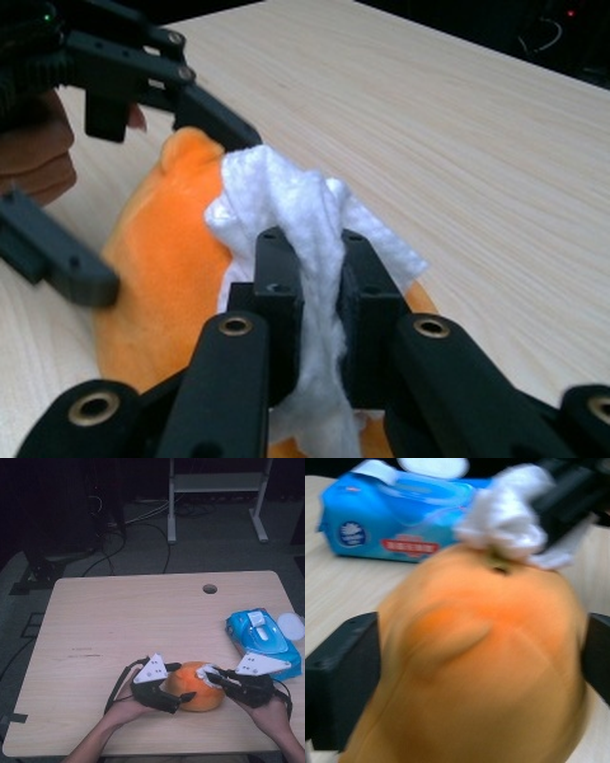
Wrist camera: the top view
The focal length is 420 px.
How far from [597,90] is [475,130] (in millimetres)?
172

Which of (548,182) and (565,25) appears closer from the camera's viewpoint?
(548,182)

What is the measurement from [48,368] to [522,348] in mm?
242

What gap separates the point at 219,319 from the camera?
0.069 m

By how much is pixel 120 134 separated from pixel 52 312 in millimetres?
110

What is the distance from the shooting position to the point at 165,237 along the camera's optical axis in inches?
4.33

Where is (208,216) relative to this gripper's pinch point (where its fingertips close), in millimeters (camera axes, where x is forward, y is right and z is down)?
(-3, -24, -10)

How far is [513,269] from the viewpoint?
0.864 ft

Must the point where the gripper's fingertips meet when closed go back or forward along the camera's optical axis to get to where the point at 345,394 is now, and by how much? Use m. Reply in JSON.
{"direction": "back", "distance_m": 0.030}

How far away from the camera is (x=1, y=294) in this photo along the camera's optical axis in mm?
221

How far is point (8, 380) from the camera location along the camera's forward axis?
7.38 inches

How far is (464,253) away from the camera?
0.271 metres

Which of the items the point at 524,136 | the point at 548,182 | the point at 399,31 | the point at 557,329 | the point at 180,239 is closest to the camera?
the point at 180,239

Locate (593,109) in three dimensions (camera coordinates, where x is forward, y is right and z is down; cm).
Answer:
(41.6, 27.1, -11.3)

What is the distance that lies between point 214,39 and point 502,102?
1.082 feet

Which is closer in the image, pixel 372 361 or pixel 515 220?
pixel 372 361

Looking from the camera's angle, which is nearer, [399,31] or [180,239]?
[180,239]

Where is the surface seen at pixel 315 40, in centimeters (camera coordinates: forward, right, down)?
(50.4, 1.2, -22.8)

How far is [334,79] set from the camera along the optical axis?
43.4 cm

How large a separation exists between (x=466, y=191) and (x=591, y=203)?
87 millimetres

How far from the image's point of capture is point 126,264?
108 mm

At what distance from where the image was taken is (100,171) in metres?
0.305

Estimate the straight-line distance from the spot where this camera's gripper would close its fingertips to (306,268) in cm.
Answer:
2.3

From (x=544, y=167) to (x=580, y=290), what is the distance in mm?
125

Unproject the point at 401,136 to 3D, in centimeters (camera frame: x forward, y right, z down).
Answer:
(36.2, 8.1, -7.9)

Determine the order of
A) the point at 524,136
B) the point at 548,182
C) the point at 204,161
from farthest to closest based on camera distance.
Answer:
the point at 524,136 > the point at 548,182 > the point at 204,161

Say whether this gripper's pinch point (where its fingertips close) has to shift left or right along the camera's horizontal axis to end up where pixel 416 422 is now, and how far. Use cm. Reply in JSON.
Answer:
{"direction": "right", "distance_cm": 1.9}
